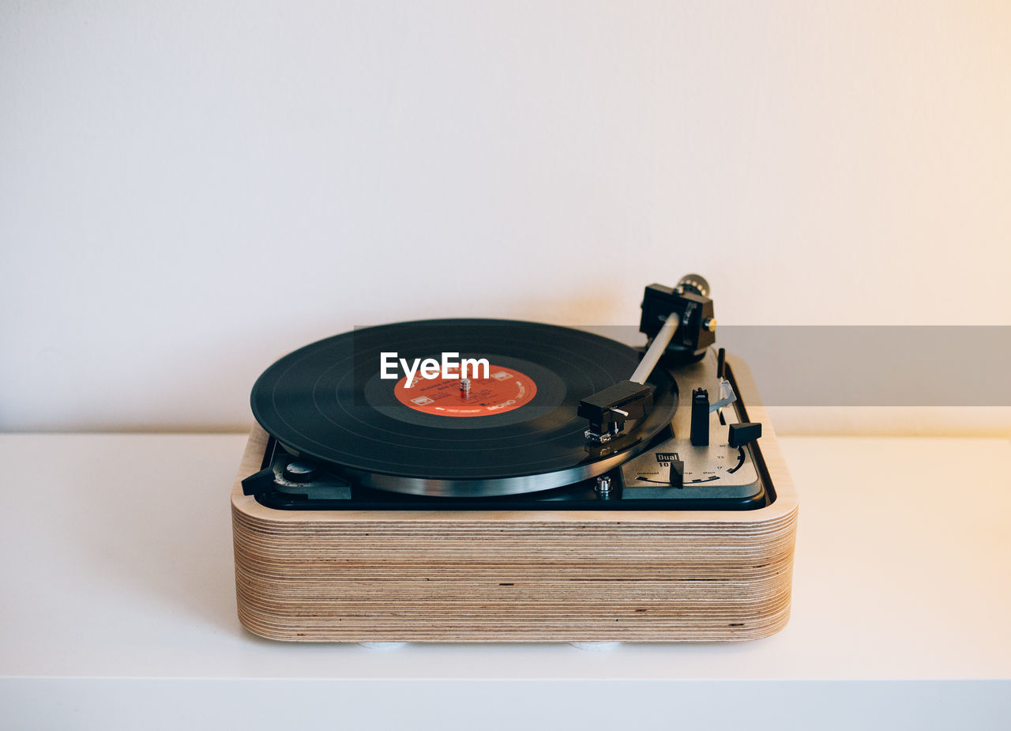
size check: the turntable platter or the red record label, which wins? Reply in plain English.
It's the turntable platter.
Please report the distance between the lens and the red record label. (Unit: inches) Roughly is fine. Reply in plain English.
42 inches or so.
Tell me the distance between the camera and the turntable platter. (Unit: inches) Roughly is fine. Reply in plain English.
The camera is 41 inches from the turntable platter.
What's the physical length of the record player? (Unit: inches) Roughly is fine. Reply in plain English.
It comes to about 14 inches.
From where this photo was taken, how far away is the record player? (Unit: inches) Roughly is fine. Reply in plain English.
About 38 inches from the camera.
